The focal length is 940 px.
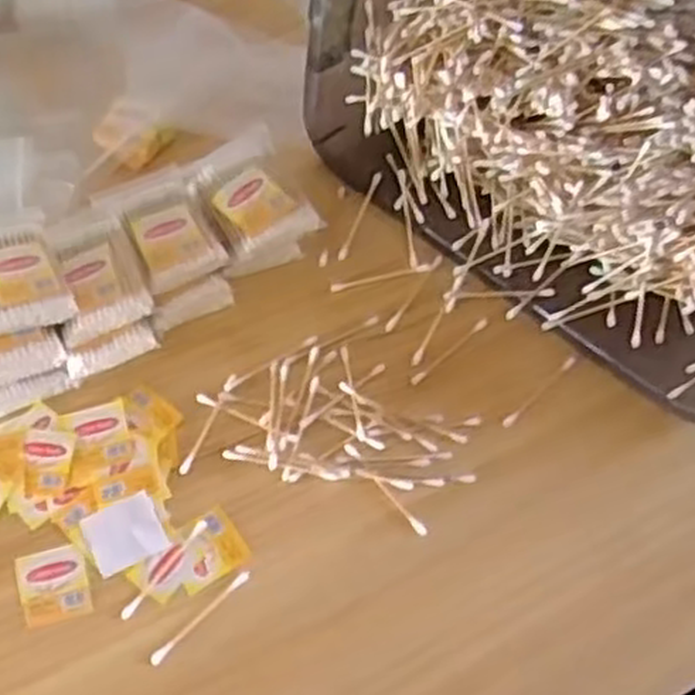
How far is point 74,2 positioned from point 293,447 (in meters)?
0.41

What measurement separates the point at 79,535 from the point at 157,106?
1.110 feet

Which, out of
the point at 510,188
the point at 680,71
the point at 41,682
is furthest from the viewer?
the point at 510,188

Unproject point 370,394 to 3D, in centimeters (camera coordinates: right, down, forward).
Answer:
(1.4, 3.0, 60.2)

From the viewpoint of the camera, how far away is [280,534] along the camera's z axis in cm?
55.0

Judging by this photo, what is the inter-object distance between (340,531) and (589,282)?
244 mm

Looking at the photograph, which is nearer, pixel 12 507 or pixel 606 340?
pixel 12 507

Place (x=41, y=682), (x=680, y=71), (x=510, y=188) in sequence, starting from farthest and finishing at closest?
(x=510, y=188) > (x=680, y=71) > (x=41, y=682)

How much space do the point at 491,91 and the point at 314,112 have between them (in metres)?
0.13

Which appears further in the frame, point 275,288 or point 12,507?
point 275,288

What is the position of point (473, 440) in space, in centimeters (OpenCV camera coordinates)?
(7.7, 5.8, 59.2)

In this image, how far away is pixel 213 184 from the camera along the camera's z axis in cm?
62.7

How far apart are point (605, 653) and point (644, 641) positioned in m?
0.03

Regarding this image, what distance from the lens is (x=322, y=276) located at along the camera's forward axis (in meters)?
0.65

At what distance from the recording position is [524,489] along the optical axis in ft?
1.91

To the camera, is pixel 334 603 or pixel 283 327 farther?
pixel 283 327

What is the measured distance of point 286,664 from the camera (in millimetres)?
512

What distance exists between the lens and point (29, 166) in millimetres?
659

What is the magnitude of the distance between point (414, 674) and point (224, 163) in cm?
34.5

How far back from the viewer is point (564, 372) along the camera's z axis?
62.3cm

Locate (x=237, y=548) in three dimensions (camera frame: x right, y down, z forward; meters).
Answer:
(-0.065, 0.118, 0.544)

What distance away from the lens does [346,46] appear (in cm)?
66.9

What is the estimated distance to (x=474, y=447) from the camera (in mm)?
591
